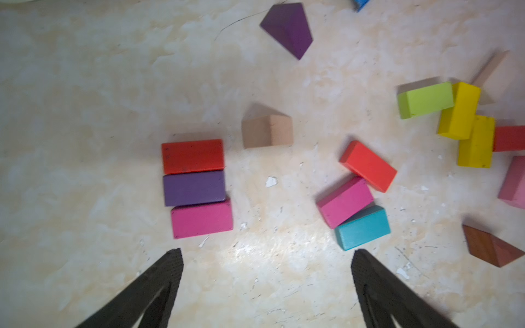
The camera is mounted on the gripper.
the lime-green block at pixel (x=425, y=100) left/right of gripper:
Right.
lateral correction for the pink rectangular block at pixel (x=349, y=199):
Right by 3.8 inches.
the teal block at pixel (x=365, y=227) distance (gripper tips):
6.6 inches.
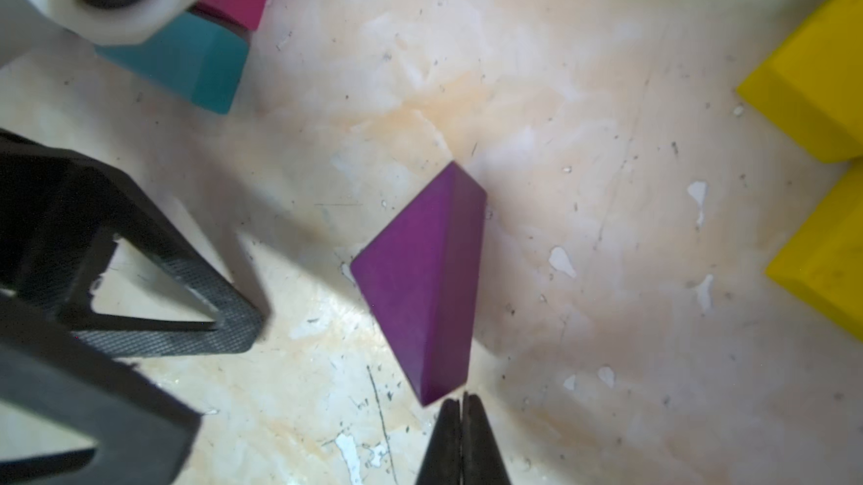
the purple block left/right of gripper:
Left.
